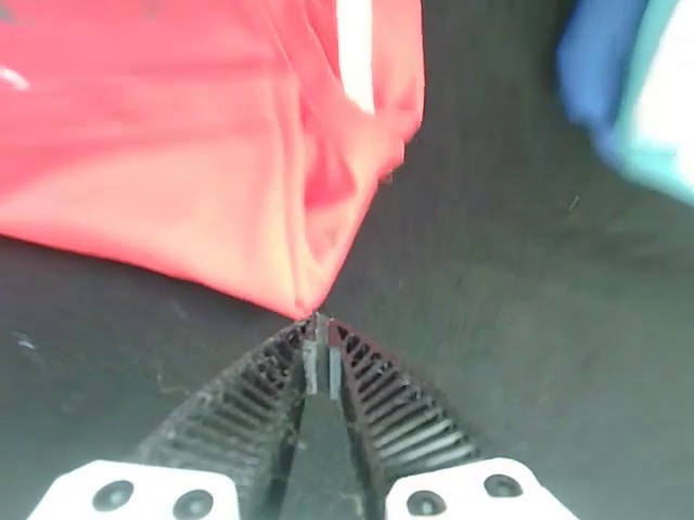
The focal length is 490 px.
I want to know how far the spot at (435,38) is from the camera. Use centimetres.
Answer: 19.6 cm
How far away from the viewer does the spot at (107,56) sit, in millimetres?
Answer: 191 mm
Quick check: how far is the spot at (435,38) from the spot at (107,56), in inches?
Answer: 5.1 in
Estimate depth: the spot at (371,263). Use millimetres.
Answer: 215 mm
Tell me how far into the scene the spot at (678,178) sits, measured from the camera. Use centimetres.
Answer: 16.3 cm
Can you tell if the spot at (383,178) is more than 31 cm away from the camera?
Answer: no
